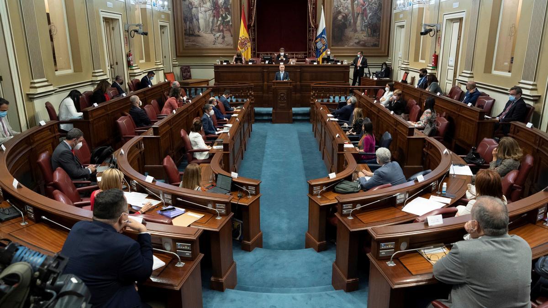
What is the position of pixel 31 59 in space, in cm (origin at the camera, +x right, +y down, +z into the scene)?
(-446, -175, 714)

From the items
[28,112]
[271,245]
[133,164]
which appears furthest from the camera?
[28,112]

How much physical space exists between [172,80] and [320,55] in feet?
18.8

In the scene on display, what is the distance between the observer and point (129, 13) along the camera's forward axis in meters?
12.0

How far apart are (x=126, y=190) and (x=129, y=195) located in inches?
14.4

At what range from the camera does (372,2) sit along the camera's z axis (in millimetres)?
15492

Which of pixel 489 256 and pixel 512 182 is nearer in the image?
pixel 489 256

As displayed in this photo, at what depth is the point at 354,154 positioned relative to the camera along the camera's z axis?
18.7 ft

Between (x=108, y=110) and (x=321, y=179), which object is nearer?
(x=321, y=179)

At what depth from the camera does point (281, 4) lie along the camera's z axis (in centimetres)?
1622

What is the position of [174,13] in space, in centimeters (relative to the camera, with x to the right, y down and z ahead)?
(-402, -566, 1563)

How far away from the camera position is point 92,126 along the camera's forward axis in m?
6.59

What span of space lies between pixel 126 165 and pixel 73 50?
6.45 meters

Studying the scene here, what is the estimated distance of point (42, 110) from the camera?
7480mm

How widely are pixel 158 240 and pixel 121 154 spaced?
2.42 m

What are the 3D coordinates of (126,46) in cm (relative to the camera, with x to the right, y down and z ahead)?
(-448, -326, 1180)

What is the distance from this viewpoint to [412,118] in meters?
8.48

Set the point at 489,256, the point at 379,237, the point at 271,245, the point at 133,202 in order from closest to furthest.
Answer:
the point at 489,256 < the point at 379,237 < the point at 133,202 < the point at 271,245

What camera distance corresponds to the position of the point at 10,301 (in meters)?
1.36

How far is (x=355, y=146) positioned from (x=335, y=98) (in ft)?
21.3

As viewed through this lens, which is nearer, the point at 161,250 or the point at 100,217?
the point at 100,217

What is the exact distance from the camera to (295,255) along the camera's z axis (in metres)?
4.25

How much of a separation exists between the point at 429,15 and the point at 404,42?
1703mm
